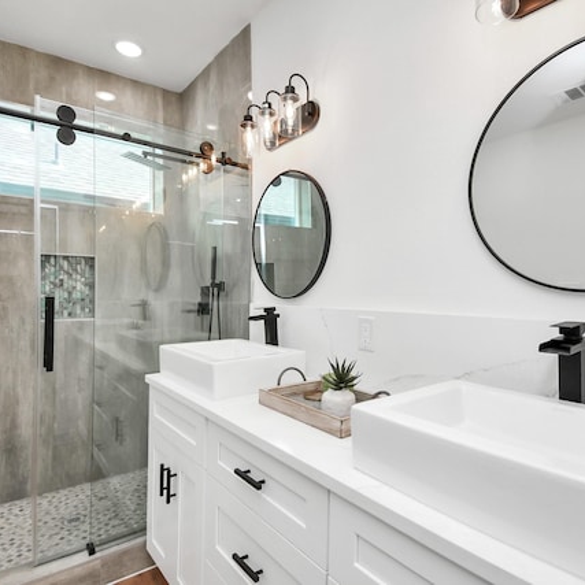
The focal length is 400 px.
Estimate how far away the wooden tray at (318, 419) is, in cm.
120.9
